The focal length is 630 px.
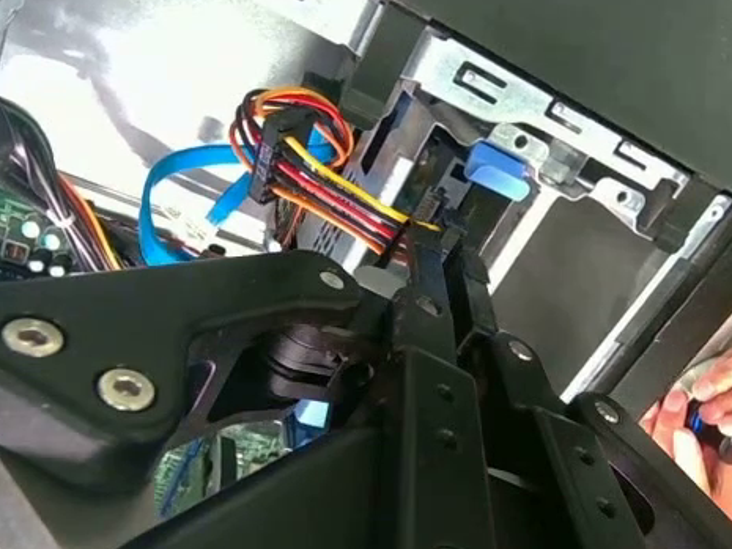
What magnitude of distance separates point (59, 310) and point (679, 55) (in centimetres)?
13.4

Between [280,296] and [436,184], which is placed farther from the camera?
[436,184]

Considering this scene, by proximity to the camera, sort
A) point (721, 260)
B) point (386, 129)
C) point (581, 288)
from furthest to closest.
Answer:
1. point (581, 288)
2. point (386, 129)
3. point (721, 260)

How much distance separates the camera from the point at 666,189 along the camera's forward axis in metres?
0.163

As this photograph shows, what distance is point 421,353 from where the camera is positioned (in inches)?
4.04

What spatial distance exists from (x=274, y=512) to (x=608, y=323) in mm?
152

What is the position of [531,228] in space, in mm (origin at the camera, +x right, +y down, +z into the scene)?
(47, -13, 176)

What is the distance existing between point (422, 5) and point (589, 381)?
124mm

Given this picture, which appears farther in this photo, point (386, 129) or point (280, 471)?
point (386, 129)

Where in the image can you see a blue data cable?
(155,202)

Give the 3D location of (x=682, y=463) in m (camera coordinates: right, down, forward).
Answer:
(0.213, 0.127, 0.405)

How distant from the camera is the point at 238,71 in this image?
29.3 cm

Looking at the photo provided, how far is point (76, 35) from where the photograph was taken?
27.6cm

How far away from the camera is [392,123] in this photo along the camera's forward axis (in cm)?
19.7

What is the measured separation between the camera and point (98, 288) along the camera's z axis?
86 millimetres

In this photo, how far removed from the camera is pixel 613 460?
11.0 cm

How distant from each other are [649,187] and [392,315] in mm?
93

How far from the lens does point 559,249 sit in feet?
0.825
